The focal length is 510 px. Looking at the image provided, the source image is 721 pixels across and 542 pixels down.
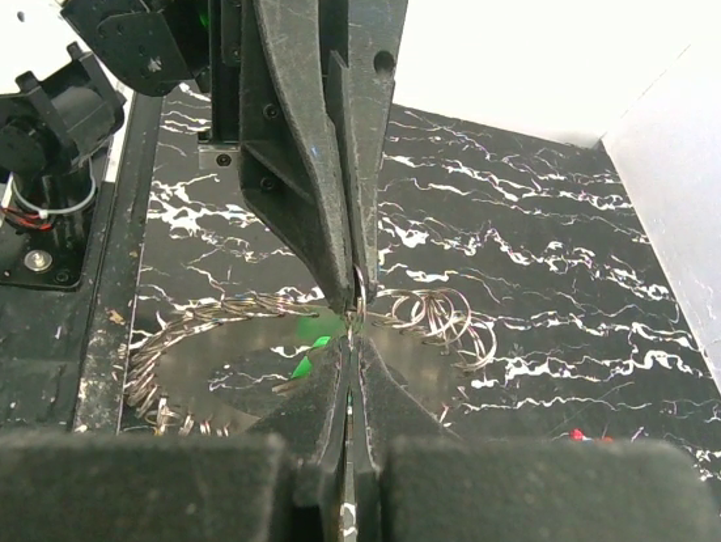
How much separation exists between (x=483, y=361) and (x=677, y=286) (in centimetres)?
38.6

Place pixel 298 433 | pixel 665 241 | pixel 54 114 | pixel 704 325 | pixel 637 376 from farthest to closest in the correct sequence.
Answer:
pixel 665 241 > pixel 704 325 > pixel 637 376 > pixel 54 114 > pixel 298 433

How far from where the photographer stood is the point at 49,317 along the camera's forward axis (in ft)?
1.375

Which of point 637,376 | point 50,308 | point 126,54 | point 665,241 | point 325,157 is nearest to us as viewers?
point 325,157

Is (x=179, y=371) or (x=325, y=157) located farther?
(x=179, y=371)

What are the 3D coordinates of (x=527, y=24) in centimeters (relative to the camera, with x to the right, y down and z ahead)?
(22.8, -33.6, 70.3)

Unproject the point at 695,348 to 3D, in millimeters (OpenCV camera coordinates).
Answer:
(450, 104, 683)

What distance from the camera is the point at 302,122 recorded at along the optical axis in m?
0.162

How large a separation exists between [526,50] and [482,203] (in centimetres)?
24.5

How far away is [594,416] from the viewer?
56.0cm

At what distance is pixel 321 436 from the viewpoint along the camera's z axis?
7.7cm

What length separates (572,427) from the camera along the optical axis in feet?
1.754

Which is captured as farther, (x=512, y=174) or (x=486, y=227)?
(x=512, y=174)

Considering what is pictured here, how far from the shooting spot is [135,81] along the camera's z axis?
0.286m

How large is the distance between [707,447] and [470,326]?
1.059ft

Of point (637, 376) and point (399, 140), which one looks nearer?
point (637, 376)

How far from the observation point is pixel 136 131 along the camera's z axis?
0.554m

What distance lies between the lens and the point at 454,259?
2.005 feet

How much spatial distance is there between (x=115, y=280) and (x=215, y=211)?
12.0cm

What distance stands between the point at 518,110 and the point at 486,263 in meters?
0.334

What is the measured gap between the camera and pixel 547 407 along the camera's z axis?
54.3 centimetres

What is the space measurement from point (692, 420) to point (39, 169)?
0.725m

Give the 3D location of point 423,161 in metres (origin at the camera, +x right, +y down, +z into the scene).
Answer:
(0.083, -0.145, 0.687)
